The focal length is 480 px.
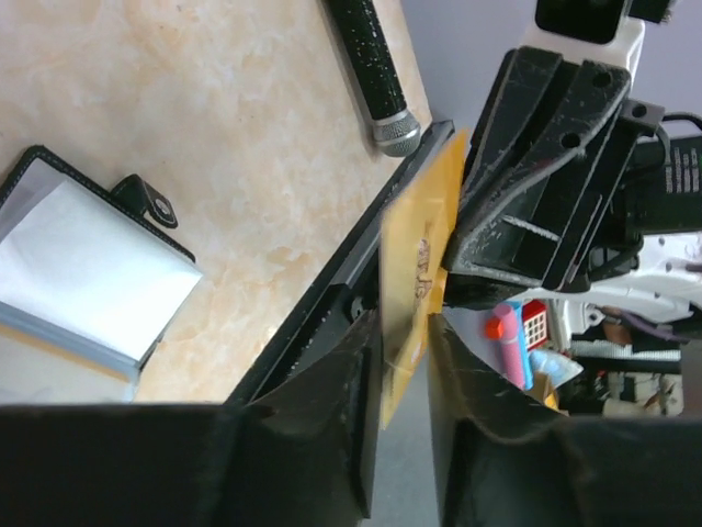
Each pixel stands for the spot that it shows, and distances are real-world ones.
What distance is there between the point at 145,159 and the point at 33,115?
5.8 centimetres

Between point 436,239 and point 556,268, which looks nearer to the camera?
point 436,239

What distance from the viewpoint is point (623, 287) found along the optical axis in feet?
1.291

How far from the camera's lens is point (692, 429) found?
0.030m

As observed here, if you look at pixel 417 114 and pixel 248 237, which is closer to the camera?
pixel 248 237

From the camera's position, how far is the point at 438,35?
651 millimetres

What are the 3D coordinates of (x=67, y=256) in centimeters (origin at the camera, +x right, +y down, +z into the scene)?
(-13.0, -0.3, 23.3)

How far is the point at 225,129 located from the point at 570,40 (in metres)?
0.228

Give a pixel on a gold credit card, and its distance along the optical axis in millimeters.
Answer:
(412, 253), 124 millimeters

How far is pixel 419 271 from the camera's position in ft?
0.428

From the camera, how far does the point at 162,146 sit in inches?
11.71

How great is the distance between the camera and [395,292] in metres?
0.121

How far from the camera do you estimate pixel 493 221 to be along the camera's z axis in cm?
16.8

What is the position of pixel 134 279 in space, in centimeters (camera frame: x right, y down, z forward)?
(-11.1, 0.8, 25.6)

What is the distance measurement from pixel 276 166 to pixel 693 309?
1.388ft

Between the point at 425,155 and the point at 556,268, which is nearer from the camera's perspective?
the point at 556,268

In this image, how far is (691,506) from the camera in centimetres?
2.7

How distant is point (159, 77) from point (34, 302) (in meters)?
0.149
